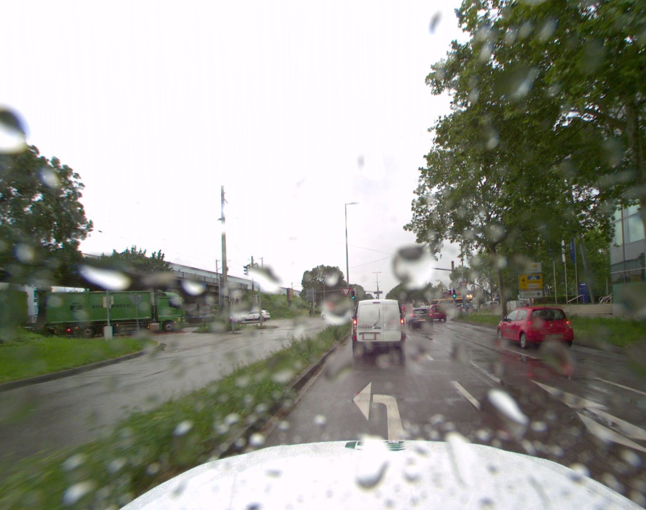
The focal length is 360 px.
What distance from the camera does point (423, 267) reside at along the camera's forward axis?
3704 centimetres

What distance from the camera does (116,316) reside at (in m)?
33.3

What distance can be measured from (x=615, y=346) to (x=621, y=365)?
3.50 m

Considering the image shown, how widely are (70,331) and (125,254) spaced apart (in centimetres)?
4812

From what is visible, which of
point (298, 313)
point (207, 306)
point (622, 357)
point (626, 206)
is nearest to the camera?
point (622, 357)

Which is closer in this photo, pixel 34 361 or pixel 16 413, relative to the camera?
pixel 16 413

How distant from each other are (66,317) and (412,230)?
28776 mm

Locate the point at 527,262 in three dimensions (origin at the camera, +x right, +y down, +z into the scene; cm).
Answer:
(1290, 38, 2140)

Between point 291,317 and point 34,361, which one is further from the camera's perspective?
point 291,317

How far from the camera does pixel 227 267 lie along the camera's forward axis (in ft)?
113

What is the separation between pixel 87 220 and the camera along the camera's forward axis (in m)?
17.6

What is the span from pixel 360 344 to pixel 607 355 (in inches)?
278

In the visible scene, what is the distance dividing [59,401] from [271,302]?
225ft

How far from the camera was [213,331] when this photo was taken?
3227 cm

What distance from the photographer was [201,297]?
65.7m

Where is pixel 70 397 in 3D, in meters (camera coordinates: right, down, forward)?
(-5.20, 2.99, 8.01)

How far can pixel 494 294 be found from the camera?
2214cm

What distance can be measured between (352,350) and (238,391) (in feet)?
19.8

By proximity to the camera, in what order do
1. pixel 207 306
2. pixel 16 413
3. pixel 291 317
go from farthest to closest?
pixel 291 317
pixel 207 306
pixel 16 413

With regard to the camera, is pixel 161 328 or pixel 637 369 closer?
pixel 637 369

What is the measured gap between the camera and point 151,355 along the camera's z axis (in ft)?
54.3

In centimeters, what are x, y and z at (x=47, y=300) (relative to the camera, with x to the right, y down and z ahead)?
(-1092, 193, 1610)

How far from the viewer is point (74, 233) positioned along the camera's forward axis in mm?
16102
